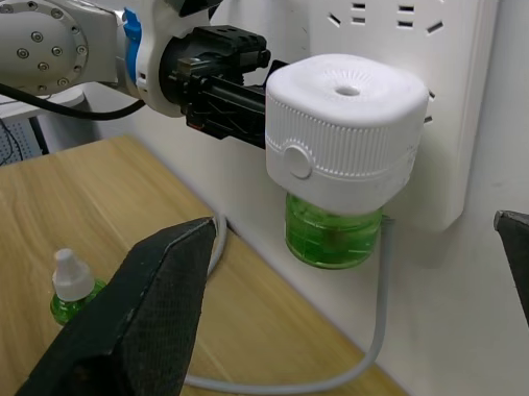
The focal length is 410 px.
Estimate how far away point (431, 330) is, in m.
0.267
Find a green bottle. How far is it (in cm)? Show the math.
Position in the image: (327, 240)
Endpoints: (286, 227), (374, 243)
Apparent size = √((374 - 286)² + (243 - 227)²) = 89 px
Real size ≈ 4.2 cm
Depth = focal length · real size / apparent size = 410 · 4.2 / 89 = 19.3 cm
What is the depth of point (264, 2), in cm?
28.3
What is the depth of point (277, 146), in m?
0.158
